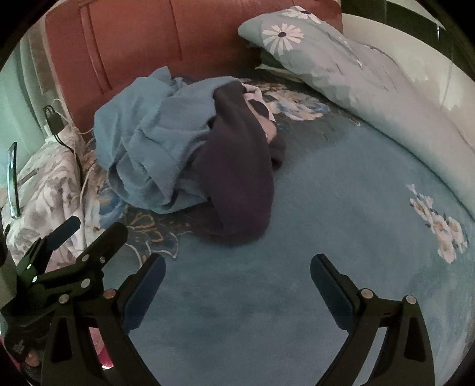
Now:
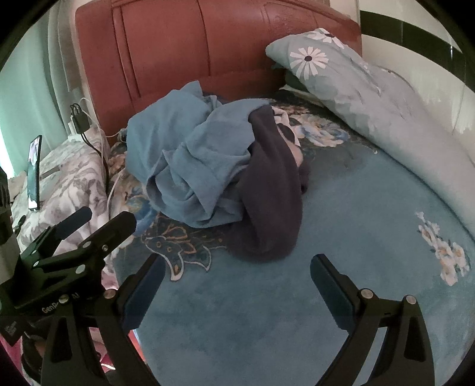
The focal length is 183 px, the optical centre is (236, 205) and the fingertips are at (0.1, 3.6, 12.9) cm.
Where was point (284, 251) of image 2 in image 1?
[255, 233]
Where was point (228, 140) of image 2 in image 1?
[184, 116]
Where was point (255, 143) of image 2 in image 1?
[217, 117]
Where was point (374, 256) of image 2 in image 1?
[361, 233]
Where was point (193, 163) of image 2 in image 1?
[148, 144]
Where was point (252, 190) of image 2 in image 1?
[211, 167]
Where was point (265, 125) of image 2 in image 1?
[231, 100]
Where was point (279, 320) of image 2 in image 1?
[253, 311]
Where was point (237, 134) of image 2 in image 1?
[195, 109]
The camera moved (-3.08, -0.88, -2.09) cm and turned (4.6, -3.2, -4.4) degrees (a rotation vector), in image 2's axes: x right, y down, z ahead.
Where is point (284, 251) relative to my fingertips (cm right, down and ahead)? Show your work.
Same point in image 1: (255, 233)
Lens distortion: too large to triangulate
Depth ≈ 21.7 cm
Right of the camera ≈ 6.0 cm
Down from the camera ≈ 5.8 cm
Offset = (right, down, depth) - fingertips = (6.0, 5.8, 21.7) - (0.1, 3.6, 12.9) = (5.9, 2.2, 8.8) cm
Between the fingers? no
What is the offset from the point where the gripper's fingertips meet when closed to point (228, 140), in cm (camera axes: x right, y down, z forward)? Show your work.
Same point in image 1: (184, 116)
Lens distortion: too large to triangulate
Depth ≈ 21.0 cm
Right of the camera ≈ -0.9 cm
Down from the camera ≈ -7.7 cm
Offset = (right, down, depth) - fingertips = (-0.9, -7.7, 21.0) - (0.1, 3.6, 12.9) = (-1.0, -11.3, 8.1) cm
Between the fingers? no
